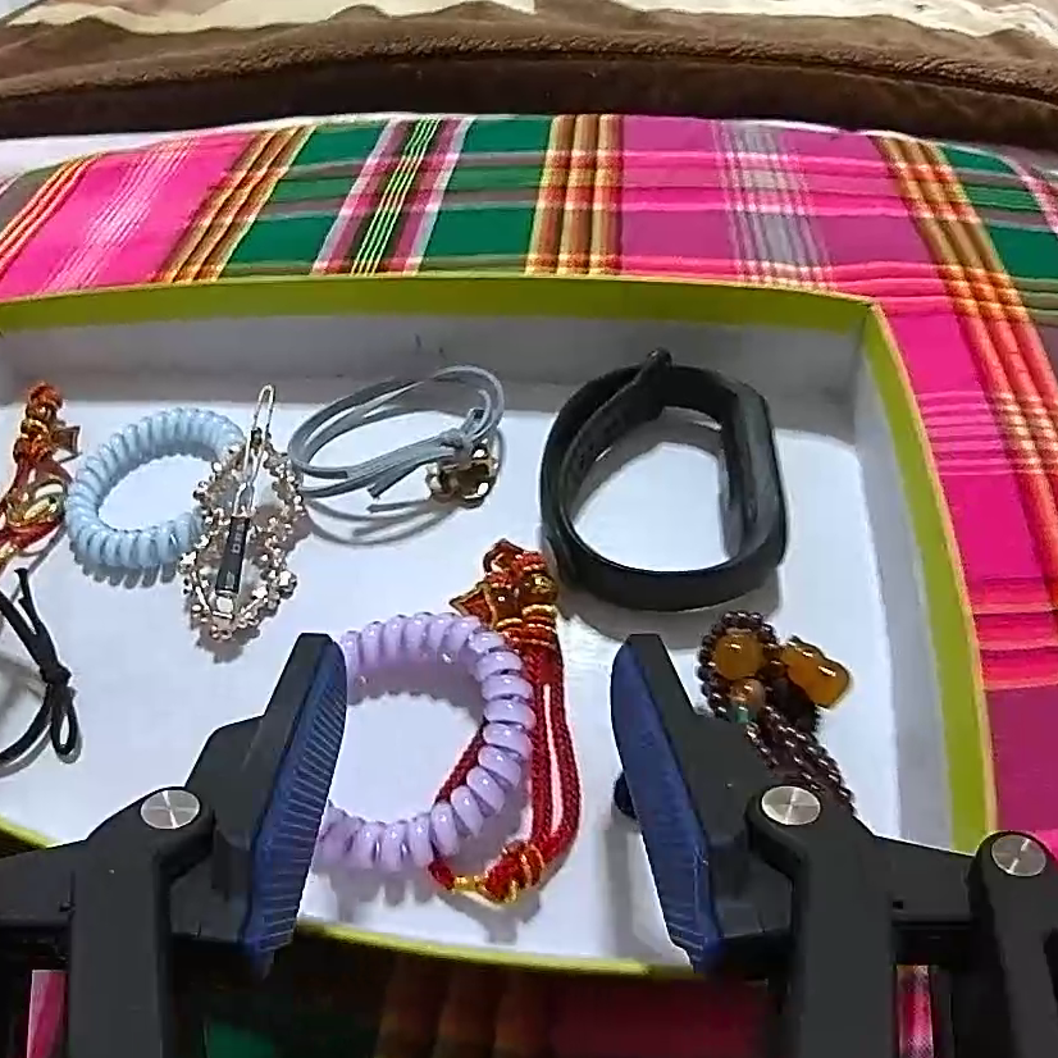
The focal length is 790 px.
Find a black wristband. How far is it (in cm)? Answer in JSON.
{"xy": [623, 401], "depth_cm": 18.5}
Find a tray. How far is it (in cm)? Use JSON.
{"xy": [865, 585], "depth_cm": 16.0}
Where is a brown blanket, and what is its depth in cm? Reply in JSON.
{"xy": [986, 1], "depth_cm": 68.7}
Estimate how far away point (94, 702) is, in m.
0.16
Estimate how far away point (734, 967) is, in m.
0.06
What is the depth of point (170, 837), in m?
0.07
